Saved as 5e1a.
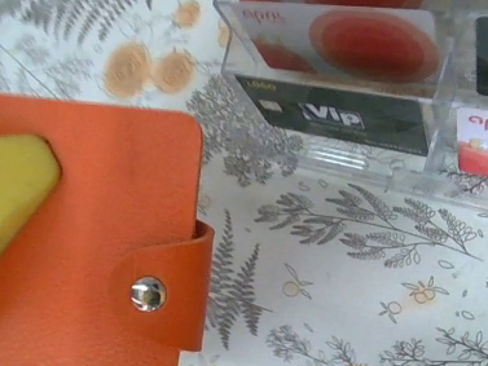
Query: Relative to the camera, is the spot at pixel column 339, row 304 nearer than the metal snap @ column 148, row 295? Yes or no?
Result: No
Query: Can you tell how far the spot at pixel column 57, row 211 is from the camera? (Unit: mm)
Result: 143 millimeters
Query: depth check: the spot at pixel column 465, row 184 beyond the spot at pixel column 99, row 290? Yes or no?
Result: Yes
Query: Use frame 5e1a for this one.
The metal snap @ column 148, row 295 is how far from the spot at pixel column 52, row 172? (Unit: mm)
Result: 44 millimeters
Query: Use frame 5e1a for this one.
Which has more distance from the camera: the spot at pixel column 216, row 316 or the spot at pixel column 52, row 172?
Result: The spot at pixel column 216, row 316
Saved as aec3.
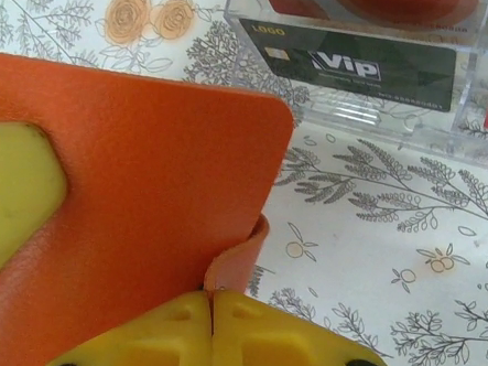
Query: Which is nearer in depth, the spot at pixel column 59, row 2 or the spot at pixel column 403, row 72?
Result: The spot at pixel column 403, row 72
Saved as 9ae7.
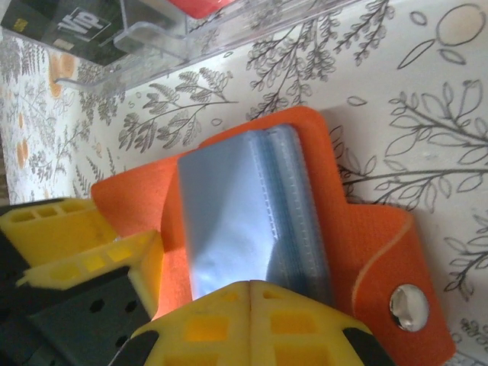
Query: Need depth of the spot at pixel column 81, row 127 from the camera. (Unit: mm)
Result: 242 millimeters
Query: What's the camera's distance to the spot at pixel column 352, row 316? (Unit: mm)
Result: 78 millimeters
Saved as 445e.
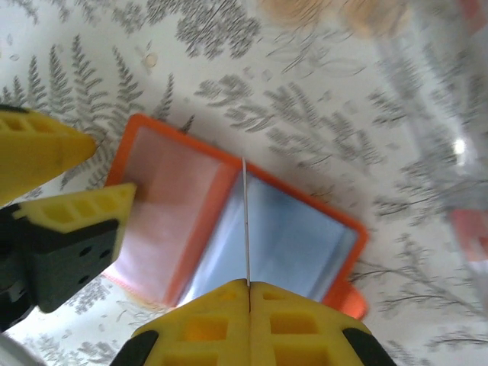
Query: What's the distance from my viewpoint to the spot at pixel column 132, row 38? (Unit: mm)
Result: 181 millimeters
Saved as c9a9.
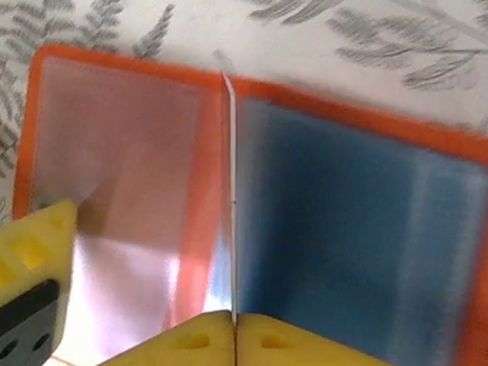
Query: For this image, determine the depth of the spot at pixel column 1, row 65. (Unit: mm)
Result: 177 millimeters
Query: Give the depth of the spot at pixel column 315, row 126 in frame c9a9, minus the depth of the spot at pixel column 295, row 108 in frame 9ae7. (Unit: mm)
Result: 55 millimeters
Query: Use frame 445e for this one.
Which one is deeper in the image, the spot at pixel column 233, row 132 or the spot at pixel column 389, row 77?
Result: The spot at pixel column 233, row 132
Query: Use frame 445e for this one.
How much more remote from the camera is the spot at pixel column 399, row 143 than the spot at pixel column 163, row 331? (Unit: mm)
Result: 86 millimeters
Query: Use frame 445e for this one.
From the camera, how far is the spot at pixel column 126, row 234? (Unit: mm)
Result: 182 millimeters
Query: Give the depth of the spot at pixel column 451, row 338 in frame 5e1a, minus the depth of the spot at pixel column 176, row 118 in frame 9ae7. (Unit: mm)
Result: 85 millimeters
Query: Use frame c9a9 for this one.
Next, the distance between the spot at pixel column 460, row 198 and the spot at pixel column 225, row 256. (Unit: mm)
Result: 65 millimeters
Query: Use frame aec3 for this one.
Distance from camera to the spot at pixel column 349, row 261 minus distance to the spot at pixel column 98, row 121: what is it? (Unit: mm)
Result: 139 millimeters
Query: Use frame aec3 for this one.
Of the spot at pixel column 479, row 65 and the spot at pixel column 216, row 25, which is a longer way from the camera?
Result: The spot at pixel column 216, row 25
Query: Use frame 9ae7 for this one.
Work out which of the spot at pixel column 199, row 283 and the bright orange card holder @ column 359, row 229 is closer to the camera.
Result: The bright orange card holder @ column 359, row 229
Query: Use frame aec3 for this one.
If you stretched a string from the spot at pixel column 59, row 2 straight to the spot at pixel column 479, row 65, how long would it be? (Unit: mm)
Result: 293 millimeters
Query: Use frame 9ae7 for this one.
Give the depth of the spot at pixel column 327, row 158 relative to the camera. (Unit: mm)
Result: 85 millimeters
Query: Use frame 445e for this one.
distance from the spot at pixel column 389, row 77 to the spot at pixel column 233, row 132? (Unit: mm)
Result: 86 millimeters
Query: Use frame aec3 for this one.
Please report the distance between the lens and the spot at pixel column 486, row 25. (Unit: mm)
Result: 144 millimeters
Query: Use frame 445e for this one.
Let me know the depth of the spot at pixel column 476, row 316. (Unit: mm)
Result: 150 millimeters
